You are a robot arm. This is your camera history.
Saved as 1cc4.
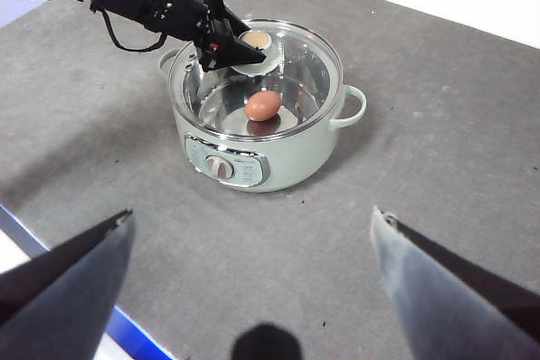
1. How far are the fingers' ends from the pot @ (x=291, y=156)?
~0.388 meters
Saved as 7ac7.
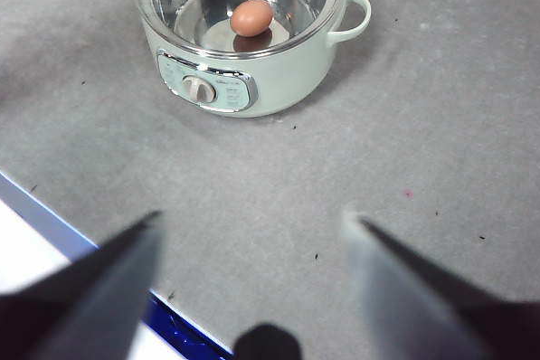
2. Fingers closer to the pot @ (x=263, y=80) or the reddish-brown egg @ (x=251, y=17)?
the pot
